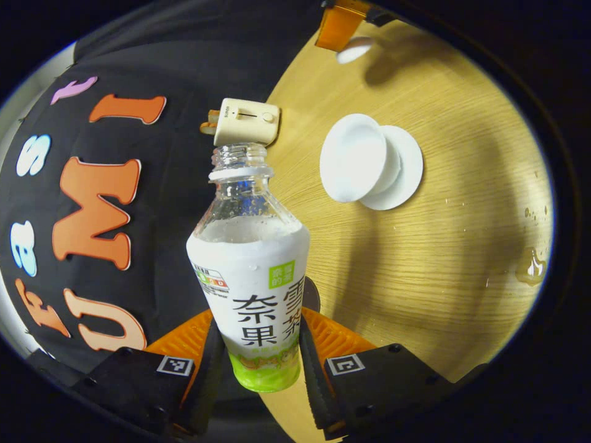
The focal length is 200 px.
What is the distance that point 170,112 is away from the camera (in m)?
0.520

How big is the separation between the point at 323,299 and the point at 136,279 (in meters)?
0.548

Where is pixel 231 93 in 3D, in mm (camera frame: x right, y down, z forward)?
(-230, -609, 626)

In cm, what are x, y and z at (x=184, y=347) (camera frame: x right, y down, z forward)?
(-5.3, 7.5, 6.9)

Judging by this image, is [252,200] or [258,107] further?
[258,107]

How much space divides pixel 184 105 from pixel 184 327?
83.0cm

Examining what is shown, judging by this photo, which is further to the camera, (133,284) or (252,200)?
(133,284)

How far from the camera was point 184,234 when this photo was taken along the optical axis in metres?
0.525

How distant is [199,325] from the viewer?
0.315 feet

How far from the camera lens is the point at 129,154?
43.6 cm

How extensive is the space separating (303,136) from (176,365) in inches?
17.55

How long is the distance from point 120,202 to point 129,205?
0.105ft

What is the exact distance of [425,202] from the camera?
0.158 m

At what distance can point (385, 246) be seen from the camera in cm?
19.6

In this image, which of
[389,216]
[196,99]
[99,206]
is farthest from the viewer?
[196,99]

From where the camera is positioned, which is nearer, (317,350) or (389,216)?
(317,350)

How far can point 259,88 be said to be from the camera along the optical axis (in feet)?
2.110

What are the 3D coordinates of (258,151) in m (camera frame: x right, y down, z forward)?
(-0.017, -0.038, 0.087)

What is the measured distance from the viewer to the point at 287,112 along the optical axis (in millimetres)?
470

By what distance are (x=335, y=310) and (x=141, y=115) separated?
0.869m

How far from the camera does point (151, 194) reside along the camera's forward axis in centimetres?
47.0

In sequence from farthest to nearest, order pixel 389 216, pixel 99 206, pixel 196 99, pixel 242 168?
pixel 196 99
pixel 99 206
pixel 389 216
pixel 242 168

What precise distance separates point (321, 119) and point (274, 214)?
334mm
